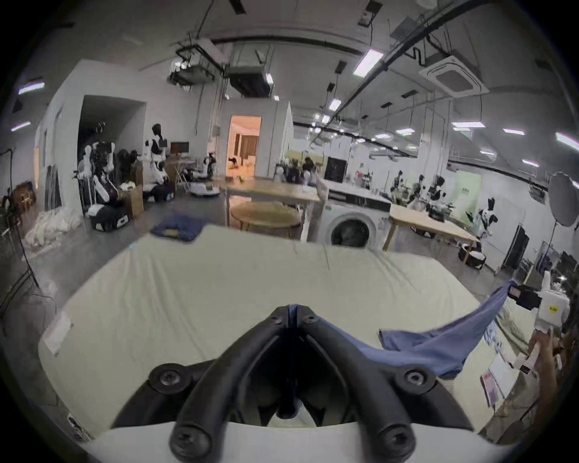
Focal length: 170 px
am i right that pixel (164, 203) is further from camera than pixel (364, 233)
Yes.

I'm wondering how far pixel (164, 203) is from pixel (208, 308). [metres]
Roughly 3.221 meters in a straight line.

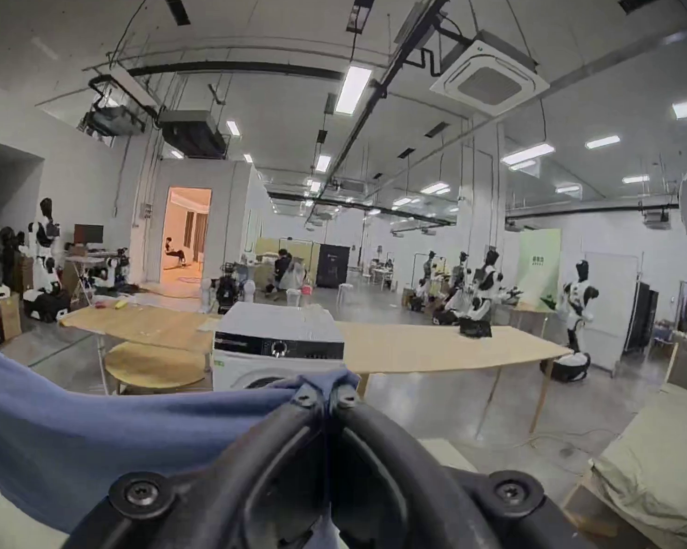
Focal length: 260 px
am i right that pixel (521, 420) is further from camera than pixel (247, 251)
No.

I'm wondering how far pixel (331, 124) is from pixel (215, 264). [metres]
Roughly 5.320 meters in a straight line.

